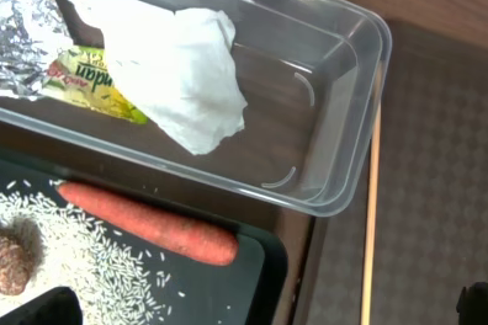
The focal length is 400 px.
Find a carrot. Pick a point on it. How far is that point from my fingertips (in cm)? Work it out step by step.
Where the fingertips would meet: pixel (267, 305), depth: about 9.5 cm
Carrot: pixel (185, 235), depth: about 28.3 cm
Ahead = object depth - fingertip depth = 28.3 - 9.5 = 18.8 cm
Right of the fingertips: about -6.0 cm
Down from the fingertips: about 1.7 cm
Total distance = sqrt(ahead^2 + right^2 + down^2) = sqrt(18.8^2 + (-6.0)^2 + 1.7^2) = 19.8 cm
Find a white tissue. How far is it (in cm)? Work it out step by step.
Location: (171, 67)
Edges: (112, 76), (221, 12)
Apparent size = sqrt((221 - 112)^2 + (76 - 12)^2) = 126 px
Physical size: about 9.3 cm
Distance from the camera = focal length * physical size / apparent size = 400 * 9.3 / 126 = 29.5 cm
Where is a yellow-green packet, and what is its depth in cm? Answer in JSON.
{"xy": [78, 84], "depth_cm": 28.8}
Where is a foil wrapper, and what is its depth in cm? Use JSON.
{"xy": [17, 40], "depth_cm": 28.1}
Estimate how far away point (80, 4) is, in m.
0.297
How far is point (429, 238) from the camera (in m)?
0.343
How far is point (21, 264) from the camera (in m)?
0.262
